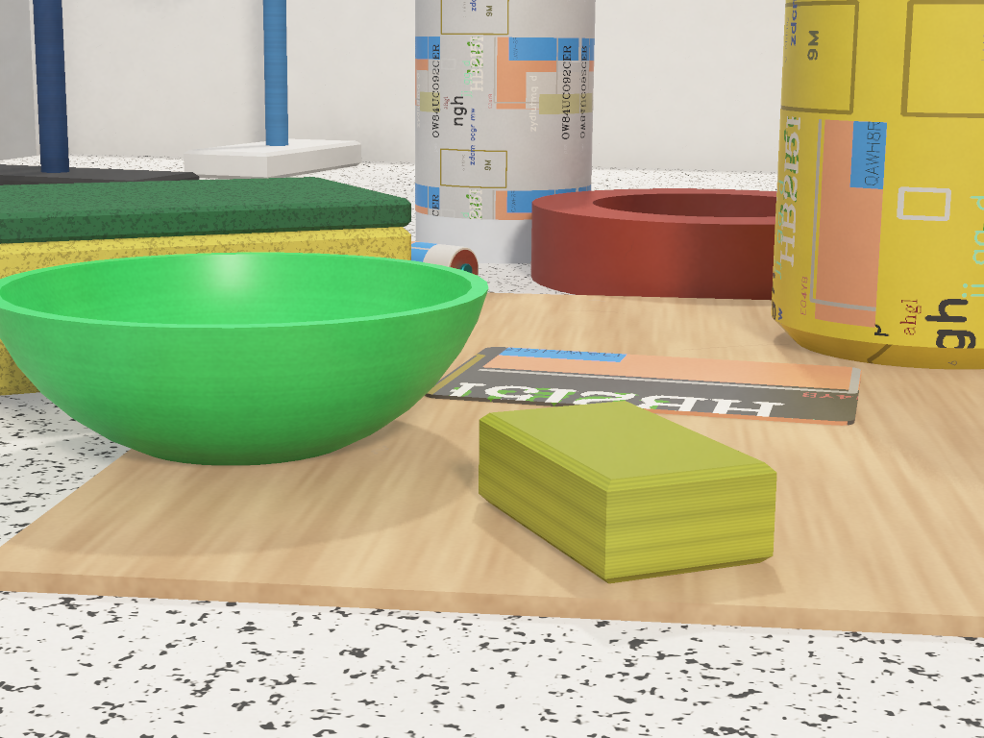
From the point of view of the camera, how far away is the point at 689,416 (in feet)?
1.00

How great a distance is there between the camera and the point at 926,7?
0.33 metres

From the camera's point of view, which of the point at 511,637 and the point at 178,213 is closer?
the point at 511,637

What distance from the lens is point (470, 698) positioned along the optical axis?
18.0 centimetres

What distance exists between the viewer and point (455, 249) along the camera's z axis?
1.453 ft

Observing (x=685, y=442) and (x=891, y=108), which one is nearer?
(x=685, y=442)

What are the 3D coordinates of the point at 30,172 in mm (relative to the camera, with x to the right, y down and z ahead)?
(-208, -89, 709)

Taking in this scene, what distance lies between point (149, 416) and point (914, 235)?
0.582 feet

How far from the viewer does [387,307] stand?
310 mm

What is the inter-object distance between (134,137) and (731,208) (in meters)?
0.60

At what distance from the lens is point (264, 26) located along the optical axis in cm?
89.8

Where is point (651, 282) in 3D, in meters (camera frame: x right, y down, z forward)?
(0.046, -0.025, 0.454)

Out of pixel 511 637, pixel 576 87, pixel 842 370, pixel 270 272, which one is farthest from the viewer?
pixel 576 87

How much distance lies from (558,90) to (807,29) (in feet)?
0.60

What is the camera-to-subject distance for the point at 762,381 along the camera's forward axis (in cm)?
33.4

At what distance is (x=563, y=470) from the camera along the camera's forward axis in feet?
0.71

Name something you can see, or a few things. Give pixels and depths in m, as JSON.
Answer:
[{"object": "block", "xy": [627, 490], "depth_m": 0.207}, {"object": "card", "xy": [657, 384], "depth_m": 0.330}]

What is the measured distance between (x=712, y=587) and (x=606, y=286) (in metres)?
0.26
